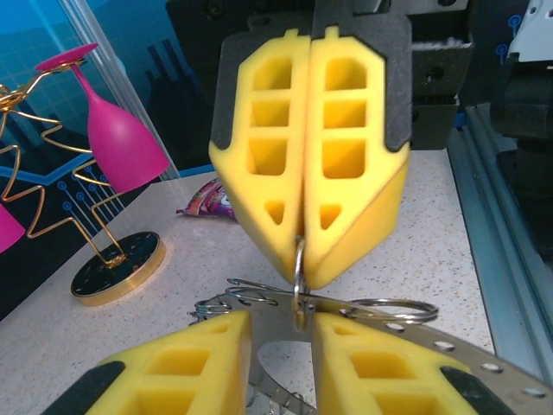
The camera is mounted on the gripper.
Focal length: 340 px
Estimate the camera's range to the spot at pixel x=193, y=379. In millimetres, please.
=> 60 millimetres.
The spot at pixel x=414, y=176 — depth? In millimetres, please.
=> 492 millimetres.
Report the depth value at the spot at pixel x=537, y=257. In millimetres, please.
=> 313 millimetres.
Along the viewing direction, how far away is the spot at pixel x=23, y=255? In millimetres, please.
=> 601 millimetres.
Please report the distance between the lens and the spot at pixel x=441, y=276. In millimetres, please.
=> 329 millimetres.
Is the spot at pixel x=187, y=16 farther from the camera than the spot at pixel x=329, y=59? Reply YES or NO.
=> YES.
